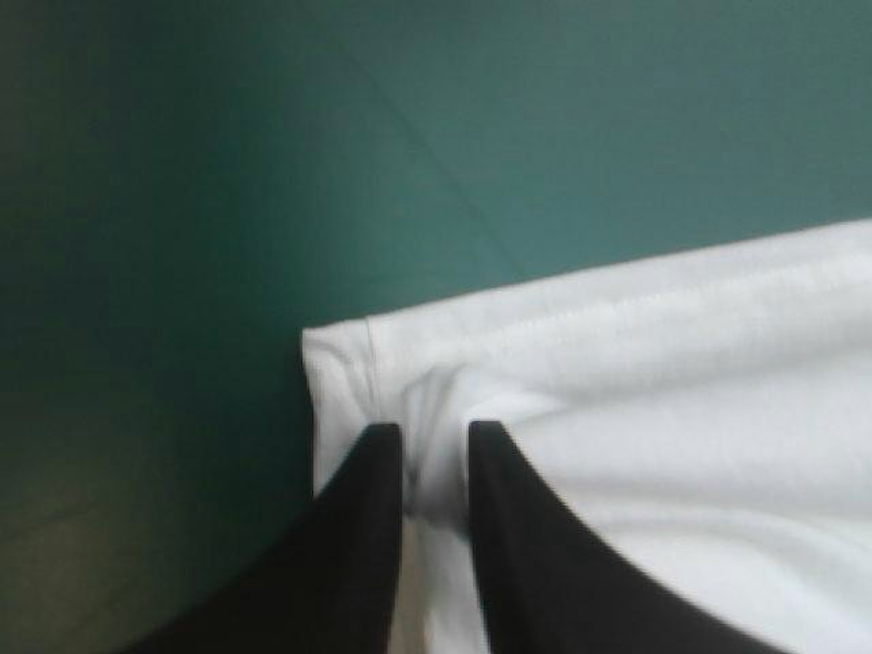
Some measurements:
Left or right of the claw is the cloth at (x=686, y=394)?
right
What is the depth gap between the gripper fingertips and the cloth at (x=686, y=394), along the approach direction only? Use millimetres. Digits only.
52
